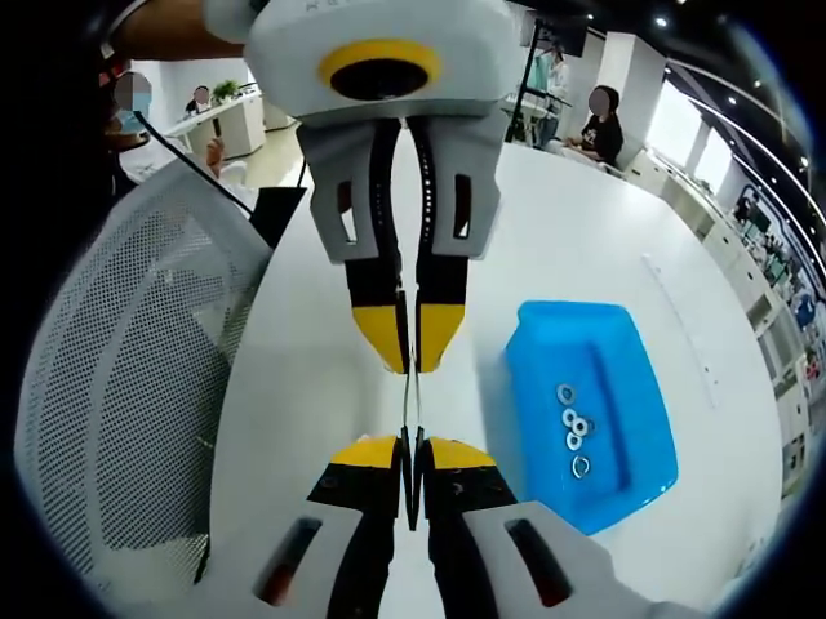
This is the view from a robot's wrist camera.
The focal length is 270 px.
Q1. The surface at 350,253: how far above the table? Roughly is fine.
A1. approx. 0.11 m

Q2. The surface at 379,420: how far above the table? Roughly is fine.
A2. approx. 0.00 m

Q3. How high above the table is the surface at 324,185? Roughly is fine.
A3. approx. 0.14 m

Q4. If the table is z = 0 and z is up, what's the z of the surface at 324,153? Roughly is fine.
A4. approx. 0.15 m

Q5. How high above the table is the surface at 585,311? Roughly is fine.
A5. approx. 0.05 m

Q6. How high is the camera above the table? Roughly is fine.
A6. approx. 0.19 m

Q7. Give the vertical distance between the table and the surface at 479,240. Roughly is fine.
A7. approx. 0.13 m

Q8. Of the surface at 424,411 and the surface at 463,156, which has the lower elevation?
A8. the surface at 424,411

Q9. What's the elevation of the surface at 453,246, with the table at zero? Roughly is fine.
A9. approx. 0.12 m

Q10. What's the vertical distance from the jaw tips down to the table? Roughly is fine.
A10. approx. 0.05 m

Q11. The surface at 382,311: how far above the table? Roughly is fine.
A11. approx. 0.09 m

